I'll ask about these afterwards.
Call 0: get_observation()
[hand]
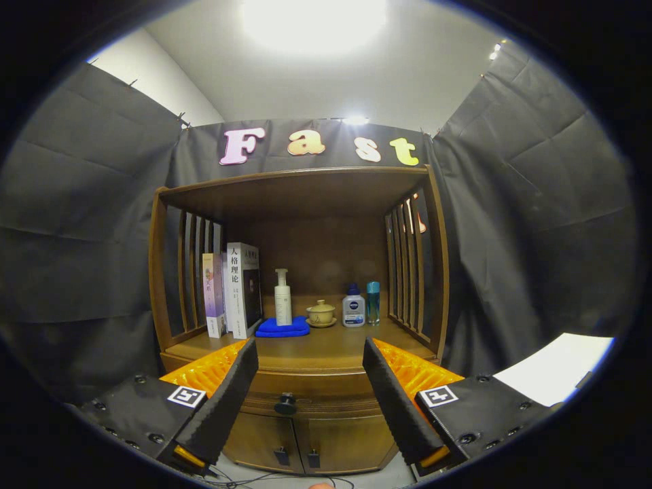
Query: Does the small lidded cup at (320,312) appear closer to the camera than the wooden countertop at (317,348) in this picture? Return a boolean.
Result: False
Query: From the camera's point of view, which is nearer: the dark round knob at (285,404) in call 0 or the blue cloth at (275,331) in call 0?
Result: dark round knob
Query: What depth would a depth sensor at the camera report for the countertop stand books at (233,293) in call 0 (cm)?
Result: 47.8
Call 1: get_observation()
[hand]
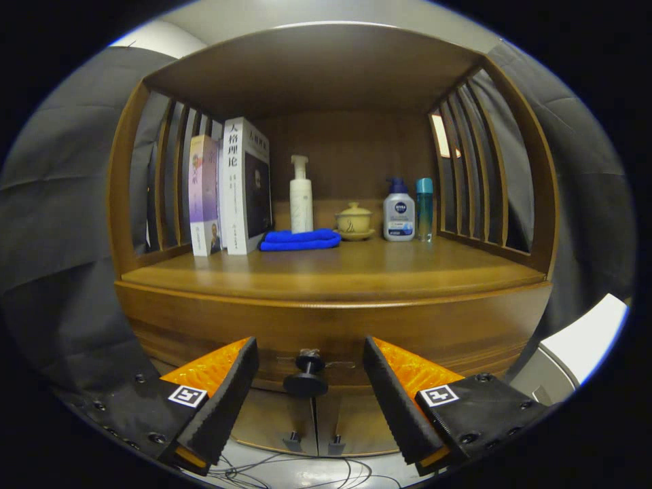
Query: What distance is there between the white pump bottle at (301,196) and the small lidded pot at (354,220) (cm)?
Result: 11.4
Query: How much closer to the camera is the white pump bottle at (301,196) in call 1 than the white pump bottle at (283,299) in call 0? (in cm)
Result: 15.8
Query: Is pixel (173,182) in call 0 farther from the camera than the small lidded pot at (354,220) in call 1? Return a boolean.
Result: True
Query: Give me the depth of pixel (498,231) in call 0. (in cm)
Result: 83.6
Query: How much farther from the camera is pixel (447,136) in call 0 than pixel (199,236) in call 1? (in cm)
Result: 90.2
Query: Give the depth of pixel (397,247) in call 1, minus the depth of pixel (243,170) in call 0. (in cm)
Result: -95.8
